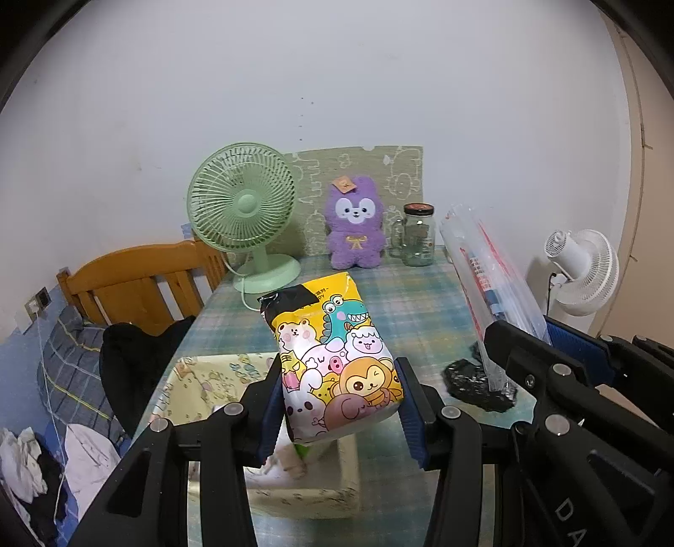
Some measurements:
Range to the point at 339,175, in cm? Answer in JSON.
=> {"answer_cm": 59.5}
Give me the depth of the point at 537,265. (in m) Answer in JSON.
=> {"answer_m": 0.734}
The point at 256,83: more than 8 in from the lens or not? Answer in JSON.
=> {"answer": true}
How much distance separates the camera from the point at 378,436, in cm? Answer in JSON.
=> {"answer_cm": 26.4}
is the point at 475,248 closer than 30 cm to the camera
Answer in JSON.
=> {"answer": true}
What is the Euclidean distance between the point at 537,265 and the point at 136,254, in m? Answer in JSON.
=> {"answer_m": 1.371}
